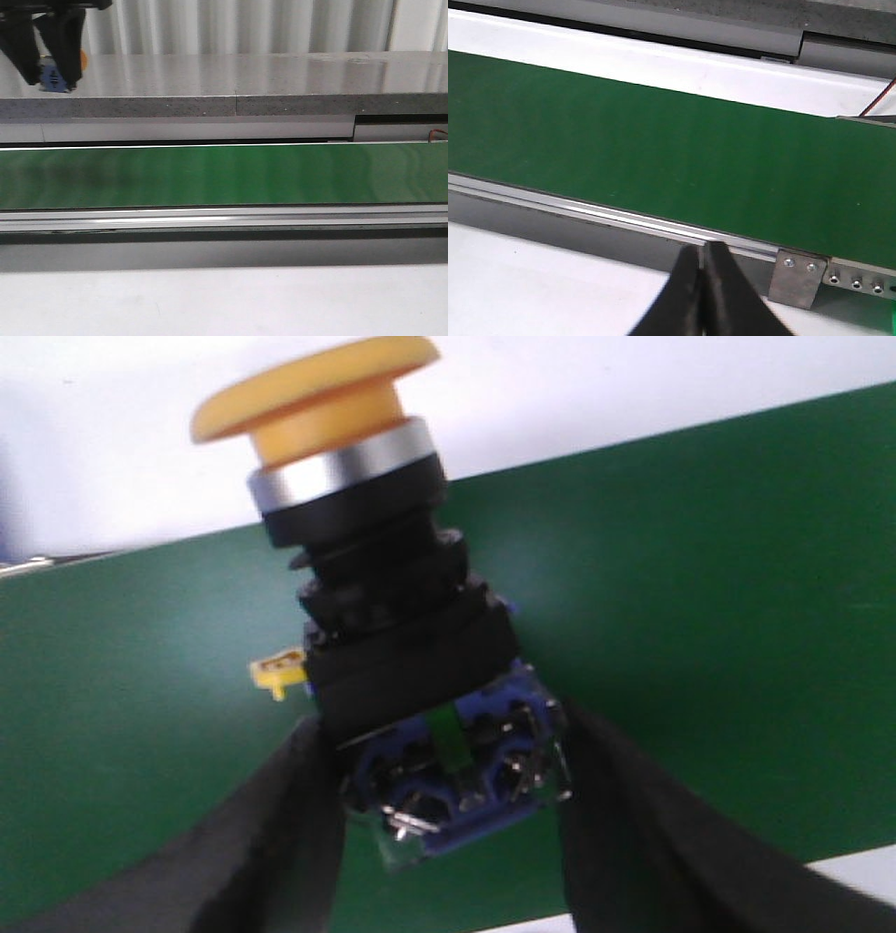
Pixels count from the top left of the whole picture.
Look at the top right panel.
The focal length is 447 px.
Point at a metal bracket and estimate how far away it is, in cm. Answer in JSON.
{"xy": [798, 278], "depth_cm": 32.2}
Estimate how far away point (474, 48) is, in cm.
59.1
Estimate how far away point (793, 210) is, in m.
0.331
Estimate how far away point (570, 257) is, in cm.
37.8
